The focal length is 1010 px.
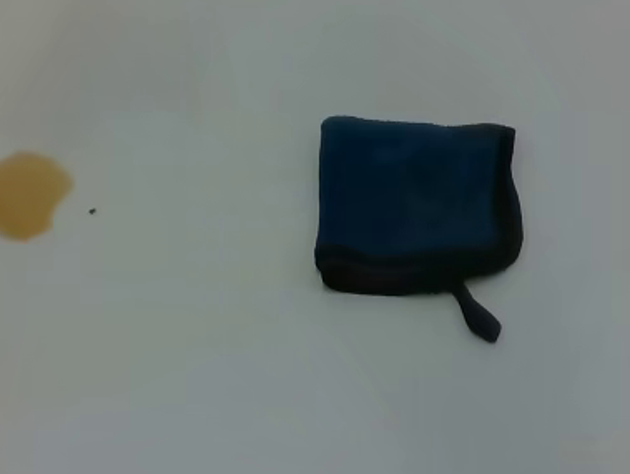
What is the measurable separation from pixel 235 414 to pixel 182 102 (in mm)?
226

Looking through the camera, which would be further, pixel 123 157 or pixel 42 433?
pixel 123 157

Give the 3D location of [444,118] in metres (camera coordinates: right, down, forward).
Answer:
(0.080, -0.073, 0.636)

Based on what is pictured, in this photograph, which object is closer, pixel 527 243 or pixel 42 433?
pixel 42 433

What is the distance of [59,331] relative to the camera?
1.817 feet

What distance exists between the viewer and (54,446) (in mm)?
513

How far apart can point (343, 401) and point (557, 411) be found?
0.109 meters

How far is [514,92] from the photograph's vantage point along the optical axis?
646 mm

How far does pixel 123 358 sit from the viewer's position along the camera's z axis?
542mm

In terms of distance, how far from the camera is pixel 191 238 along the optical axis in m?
0.588

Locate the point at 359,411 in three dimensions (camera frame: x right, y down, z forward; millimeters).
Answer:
(23, 90, 519)

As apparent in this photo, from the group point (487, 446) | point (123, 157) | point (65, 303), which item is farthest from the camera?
point (123, 157)

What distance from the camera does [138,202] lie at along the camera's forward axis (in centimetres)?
60.5

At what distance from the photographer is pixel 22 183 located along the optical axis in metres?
0.617

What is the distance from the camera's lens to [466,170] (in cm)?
58.6

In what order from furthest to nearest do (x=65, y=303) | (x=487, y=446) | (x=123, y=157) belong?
(x=123, y=157) > (x=65, y=303) > (x=487, y=446)

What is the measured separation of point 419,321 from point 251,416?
106 millimetres

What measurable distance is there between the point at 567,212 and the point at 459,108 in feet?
0.325

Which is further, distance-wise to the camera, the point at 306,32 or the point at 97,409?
the point at 306,32

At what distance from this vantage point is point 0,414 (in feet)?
1.722

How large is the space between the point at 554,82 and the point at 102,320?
1.040 ft

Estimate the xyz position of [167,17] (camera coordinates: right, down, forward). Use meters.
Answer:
(-0.101, -0.149, 0.698)

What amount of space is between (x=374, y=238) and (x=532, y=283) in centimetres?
9.0
